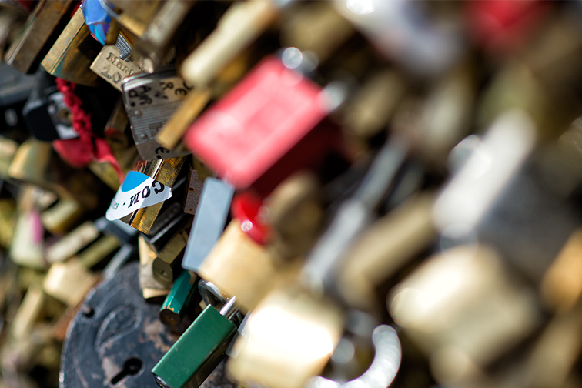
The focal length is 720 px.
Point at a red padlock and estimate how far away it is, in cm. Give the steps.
Position in the image: (265, 128)
Endpoints: (202, 159), (325, 98)
Size in the image = √((325 - 202)² + (159 - 98)²) = 137 px
Actual size ≈ 5.0 cm
Depth = focal length × actual size / size in the image = 720 × 5.0 / 137 = 26.3 cm
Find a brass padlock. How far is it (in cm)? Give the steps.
Position in the image: (73, 53)
Endpoints: (70, 81), (79, 9)
Size in the image = √((79 - 70)² + (81 - 9)²) = 73 px
Actual size ≈ 3.9 cm
Depth = focal length × actual size / size in the image = 720 × 3.9 / 73 = 38.5 cm
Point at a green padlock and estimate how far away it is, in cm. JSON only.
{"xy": [196, 352], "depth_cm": 34.1}
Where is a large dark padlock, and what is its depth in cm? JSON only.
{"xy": [128, 376], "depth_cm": 40.3}
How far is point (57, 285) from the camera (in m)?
0.50
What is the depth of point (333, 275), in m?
0.26
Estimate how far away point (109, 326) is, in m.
0.42
